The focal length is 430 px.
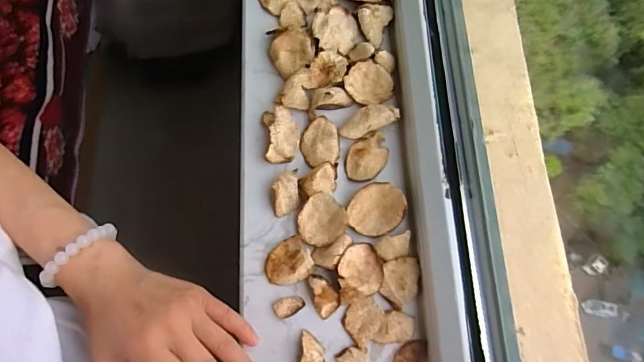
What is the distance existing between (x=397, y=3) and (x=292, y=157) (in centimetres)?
19.7

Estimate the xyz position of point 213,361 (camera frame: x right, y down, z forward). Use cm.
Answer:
(-8.0, 13.4, 31.2)

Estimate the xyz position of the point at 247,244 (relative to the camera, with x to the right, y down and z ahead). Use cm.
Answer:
(-6.6, 5.6, 37.5)

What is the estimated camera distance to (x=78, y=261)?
0.32 metres

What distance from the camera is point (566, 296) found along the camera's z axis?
44.4 centimetres

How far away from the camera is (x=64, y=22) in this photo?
860 millimetres

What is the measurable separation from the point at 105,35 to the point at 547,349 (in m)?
1.12

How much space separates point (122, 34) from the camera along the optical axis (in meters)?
1.07

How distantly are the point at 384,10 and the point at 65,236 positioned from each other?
0.37 meters

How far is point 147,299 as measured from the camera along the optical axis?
1.024 feet

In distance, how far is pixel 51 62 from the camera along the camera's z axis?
0.81 meters

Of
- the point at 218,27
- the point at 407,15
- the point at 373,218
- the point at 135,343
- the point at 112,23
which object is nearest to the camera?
the point at 135,343

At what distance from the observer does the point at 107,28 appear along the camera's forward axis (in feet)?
3.42

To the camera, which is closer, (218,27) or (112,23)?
(112,23)

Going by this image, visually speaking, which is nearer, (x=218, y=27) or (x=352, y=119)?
(x=352, y=119)

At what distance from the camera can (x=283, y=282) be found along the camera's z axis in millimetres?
367

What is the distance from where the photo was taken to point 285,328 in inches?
14.03

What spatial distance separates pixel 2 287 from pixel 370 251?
0.896 feet

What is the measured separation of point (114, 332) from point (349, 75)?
30.4cm

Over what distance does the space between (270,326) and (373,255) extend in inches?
4.23

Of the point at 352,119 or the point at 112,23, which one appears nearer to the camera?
the point at 352,119

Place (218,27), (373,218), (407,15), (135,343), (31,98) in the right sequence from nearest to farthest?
(135,343)
(373,218)
(407,15)
(31,98)
(218,27)

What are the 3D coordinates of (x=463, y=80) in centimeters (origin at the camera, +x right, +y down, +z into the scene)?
(13.1, -9.4, 42.0)
